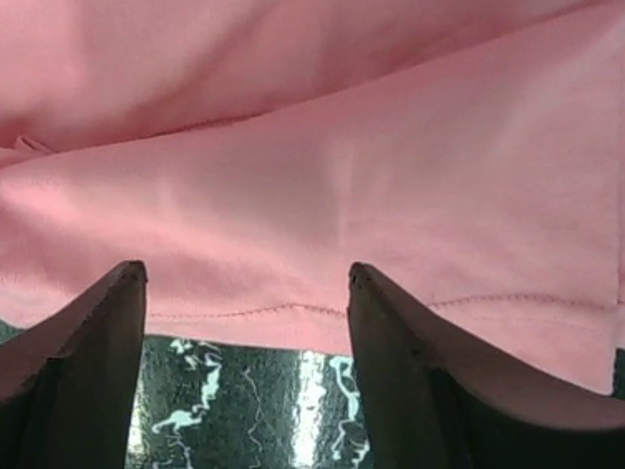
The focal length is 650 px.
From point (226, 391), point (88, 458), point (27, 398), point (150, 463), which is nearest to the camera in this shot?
point (27, 398)

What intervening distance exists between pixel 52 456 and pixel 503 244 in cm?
12.5

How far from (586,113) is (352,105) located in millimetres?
53

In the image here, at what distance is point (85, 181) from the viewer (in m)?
0.169

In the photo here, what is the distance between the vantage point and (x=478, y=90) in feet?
0.489

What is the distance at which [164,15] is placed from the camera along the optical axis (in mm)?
161

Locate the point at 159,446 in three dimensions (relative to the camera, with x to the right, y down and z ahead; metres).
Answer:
(-0.064, 0.089, 0.271)

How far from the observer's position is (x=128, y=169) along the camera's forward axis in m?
0.167

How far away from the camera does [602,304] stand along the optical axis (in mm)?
174

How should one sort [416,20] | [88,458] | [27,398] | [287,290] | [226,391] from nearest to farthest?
[27,398]
[88,458]
[416,20]
[287,290]
[226,391]

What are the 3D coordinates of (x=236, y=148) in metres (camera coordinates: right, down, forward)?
(-0.020, -0.022, 0.165)

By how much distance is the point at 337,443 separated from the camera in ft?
0.872

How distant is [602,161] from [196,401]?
6.70 inches

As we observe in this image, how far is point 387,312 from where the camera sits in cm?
11.3

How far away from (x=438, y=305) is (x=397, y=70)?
0.065 metres

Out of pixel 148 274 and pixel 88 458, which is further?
pixel 148 274

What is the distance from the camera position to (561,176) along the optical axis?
161mm

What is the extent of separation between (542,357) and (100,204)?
0.418 ft

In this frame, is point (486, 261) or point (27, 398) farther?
point (486, 261)

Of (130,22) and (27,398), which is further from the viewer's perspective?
(130,22)

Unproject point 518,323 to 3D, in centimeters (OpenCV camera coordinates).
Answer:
(5.5, 2.4, 18.4)

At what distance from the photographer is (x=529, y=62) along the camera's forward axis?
0.478ft

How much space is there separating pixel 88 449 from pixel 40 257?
87 millimetres
